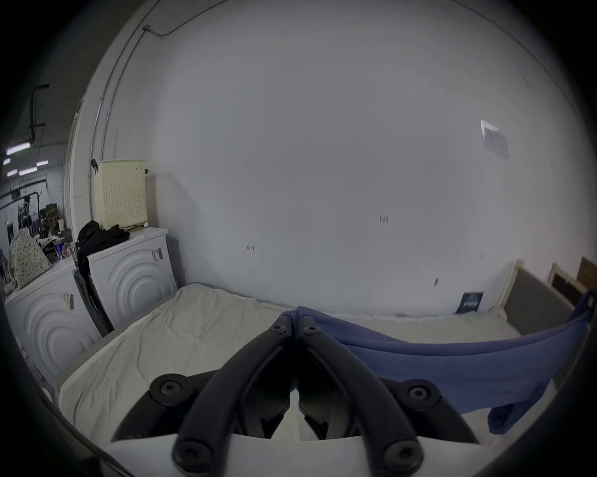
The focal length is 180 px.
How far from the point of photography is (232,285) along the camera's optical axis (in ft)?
3.377

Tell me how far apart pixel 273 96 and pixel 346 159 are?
18.82 inches

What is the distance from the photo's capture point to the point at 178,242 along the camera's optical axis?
42.53 inches

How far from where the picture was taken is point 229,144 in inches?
31.03

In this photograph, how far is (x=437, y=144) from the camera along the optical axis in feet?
1.810

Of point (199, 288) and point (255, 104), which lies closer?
point (255, 104)

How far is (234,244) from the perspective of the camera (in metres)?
0.942

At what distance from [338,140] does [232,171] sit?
0.538 meters

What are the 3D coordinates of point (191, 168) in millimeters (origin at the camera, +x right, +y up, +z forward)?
(-653, 433, 890)

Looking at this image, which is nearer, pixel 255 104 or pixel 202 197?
pixel 255 104

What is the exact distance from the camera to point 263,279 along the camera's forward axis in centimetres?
95.1

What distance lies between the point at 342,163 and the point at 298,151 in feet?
0.643

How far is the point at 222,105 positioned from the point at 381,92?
2.653 feet

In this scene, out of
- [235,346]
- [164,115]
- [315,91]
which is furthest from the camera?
[164,115]

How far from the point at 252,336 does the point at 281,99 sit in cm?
104.2

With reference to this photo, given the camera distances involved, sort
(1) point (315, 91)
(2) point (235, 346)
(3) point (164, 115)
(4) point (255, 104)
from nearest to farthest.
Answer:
(2) point (235, 346) < (1) point (315, 91) < (4) point (255, 104) < (3) point (164, 115)

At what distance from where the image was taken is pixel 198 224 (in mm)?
982

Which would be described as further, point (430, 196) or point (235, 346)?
point (430, 196)

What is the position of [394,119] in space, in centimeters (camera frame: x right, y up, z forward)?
(41.1, 51.7, 57.6)

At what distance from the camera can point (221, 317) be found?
0.687m

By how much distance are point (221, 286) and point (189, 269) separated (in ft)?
0.998

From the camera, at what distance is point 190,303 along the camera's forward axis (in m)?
0.733

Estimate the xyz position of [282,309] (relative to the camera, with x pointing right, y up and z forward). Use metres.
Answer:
(-0.076, -0.332, 0.792)
